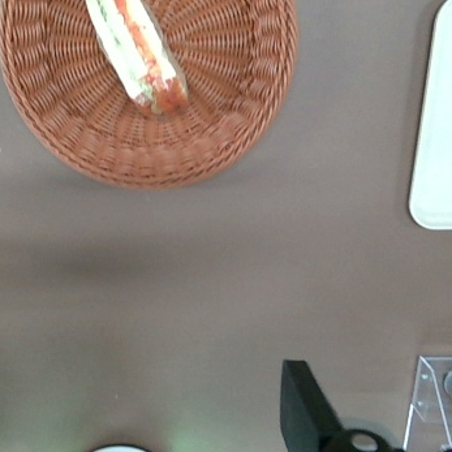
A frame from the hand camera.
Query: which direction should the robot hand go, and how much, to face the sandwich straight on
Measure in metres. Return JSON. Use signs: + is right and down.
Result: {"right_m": -0.023, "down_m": -0.150}
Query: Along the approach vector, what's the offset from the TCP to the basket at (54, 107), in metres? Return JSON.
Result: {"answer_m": 0.403}
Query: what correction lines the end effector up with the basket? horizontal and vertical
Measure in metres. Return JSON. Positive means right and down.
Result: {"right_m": -0.115, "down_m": -0.094}
